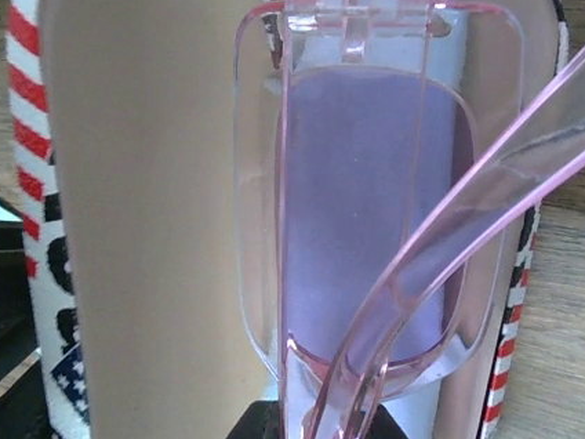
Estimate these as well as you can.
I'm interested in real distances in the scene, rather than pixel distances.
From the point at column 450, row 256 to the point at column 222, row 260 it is 53 mm.
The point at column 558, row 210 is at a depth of 122 mm.
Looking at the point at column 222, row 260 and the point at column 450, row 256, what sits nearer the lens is the point at column 450, row 256.
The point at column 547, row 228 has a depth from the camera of 124 mm.
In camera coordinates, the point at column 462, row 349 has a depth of 94 mm.
